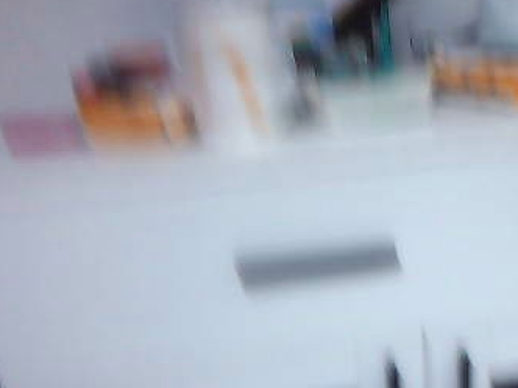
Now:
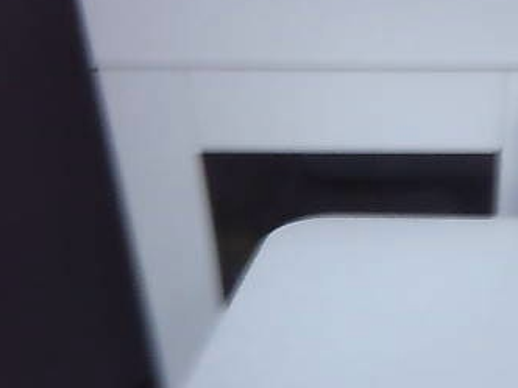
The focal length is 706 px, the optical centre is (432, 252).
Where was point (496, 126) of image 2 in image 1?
[358, 383]
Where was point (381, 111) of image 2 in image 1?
[261, 387]
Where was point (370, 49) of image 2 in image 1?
[246, 345]
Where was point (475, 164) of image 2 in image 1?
out of view
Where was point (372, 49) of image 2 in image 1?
[247, 345]
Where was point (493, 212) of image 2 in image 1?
out of view
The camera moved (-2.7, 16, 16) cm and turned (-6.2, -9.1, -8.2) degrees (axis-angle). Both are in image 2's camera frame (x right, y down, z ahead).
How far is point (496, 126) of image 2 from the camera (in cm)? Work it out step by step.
In image 1: (358, 383)
Lens distortion: small
Corrected for the turn = (358, 383) rotated by (6.2, 9.1, 8.2) degrees = (458, 301)
Disparity in y = 301 - 126 = 175 px
Pixels from centre = 301 - 252 = 49 px
Depth = (focal length · move down - pixels from centre · move ahead) / disparity = (706 · 16 - 49 · 16) / 175 = (11296 - 784) / 175 = 10512 / 175 = 60.1 cm
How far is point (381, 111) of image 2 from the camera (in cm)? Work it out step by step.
In image 1: (261, 387)
Lens distortion: small
Corrected for the turn = (261, 387) rotated by (6.2, 9.1, 8.2) degrees = (366, 290)
Disparity in y = 290 - 111 = 179 px
Pixels from centre = 290 - 252 = 38 px
Depth = (focal length · move down - pixels from centre · move ahead) / disparity = (706 · 16 - 38 · 16) / 179 = (11296 - 608) / 179 = 10688 / 179 = 59.7 cm
